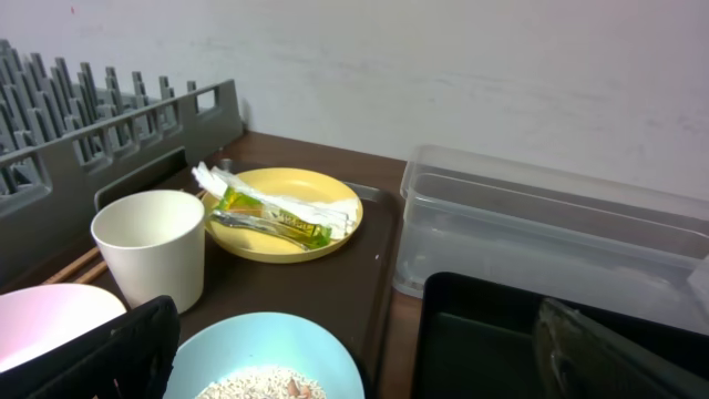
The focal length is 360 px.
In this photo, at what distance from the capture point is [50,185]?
1.087 ft

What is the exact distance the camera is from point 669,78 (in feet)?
1.57

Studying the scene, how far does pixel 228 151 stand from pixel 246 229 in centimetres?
23.4

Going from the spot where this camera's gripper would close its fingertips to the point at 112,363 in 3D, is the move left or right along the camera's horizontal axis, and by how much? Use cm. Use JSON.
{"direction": "left", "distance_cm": 4.9}

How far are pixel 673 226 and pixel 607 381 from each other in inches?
17.53

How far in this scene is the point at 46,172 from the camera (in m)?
0.33

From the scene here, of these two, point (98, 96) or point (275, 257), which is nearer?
point (275, 257)

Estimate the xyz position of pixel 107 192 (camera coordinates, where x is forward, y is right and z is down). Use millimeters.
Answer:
(390, -267, -6)

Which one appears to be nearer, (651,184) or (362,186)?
(362,186)

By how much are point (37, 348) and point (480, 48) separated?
1.911 ft

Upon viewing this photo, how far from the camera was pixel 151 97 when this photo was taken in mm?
677

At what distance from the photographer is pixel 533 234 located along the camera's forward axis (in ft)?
1.19

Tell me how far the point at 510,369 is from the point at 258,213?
0.28m

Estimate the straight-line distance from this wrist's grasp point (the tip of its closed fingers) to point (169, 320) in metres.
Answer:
0.05

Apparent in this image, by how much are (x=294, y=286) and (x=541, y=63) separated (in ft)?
1.50

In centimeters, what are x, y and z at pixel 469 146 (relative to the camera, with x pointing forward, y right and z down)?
(58.9, 19.3, -8.3)

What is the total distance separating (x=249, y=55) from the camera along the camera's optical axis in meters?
0.60

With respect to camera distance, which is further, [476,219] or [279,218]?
[279,218]

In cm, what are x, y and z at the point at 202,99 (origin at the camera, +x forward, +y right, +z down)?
(58.4, -24.3, -15.9)

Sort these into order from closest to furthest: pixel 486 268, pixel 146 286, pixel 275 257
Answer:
pixel 146 286 → pixel 275 257 → pixel 486 268

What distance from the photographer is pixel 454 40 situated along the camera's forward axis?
52.3 cm

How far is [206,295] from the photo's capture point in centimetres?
31.6

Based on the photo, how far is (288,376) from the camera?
0.25 m

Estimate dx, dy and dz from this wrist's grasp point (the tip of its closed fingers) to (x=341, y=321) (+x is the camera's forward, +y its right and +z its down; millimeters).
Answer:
(212, -8, 71)

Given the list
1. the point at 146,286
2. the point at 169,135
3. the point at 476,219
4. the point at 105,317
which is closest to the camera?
the point at 105,317

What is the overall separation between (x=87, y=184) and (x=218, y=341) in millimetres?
250

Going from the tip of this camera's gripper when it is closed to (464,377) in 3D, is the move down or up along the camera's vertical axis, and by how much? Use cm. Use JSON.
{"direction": "down", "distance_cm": 10.3}
